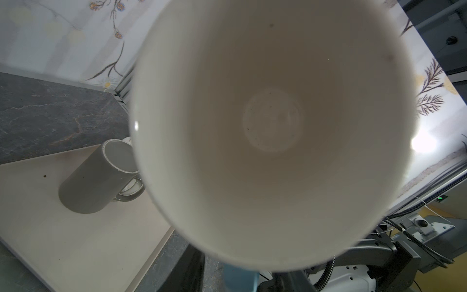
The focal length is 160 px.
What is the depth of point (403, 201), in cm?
62.5
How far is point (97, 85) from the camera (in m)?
0.58
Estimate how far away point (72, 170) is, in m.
0.32
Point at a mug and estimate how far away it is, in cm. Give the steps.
Pixel: (106, 178)
Endpoints: (90, 155), (106, 205)
Apparent size = √((106 − 90)² + (205 − 155)²) = 52 px
Physical size ≈ 9.7 cm
Depth = focal length × physical size / apparent size = 160 × 9.7 / 52 = 29.8 cm
